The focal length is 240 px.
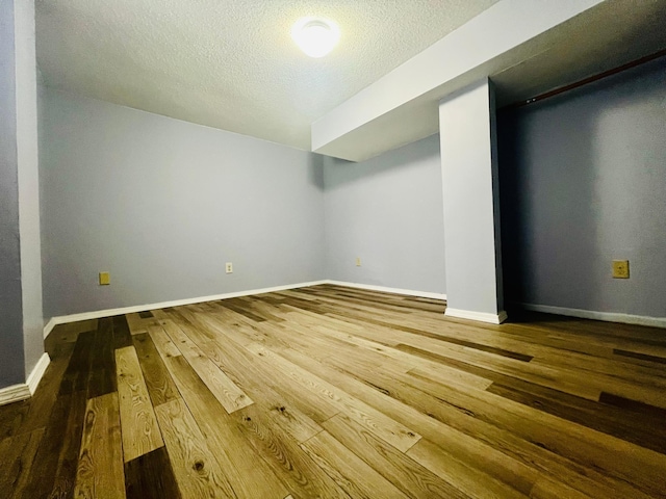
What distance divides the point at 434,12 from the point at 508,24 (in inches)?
15.9

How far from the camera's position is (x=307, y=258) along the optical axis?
3.50m

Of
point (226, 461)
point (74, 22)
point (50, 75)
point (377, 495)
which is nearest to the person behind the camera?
point (377, 495)

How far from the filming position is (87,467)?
60cm

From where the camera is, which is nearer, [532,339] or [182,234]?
[532,339]

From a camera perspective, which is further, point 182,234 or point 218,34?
point 182,234

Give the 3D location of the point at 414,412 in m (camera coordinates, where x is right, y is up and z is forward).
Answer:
(0.26, -0.53, 0.78)

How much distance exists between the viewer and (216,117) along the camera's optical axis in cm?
249

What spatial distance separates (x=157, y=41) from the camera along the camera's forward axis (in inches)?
60.9

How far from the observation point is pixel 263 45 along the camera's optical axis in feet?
5.24

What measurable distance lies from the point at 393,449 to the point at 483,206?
1.57 metres

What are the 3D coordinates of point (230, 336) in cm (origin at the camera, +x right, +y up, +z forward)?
(-65, -55, 154)

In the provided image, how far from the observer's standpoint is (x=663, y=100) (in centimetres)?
144

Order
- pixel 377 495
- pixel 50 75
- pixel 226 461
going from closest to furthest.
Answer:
pixel 377 495
pixel 226 461
pixel 50 75

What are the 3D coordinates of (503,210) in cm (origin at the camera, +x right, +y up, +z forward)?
(144, 33, 206)

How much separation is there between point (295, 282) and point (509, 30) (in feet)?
9.87

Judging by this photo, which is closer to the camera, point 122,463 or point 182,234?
point 122,463

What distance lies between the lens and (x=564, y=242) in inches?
70.5

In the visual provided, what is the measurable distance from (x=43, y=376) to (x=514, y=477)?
177 centimetres

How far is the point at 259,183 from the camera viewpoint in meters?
3.04

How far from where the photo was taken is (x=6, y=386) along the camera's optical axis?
0.90m

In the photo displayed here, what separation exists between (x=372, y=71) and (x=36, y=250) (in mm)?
2349

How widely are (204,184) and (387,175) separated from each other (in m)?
2.06
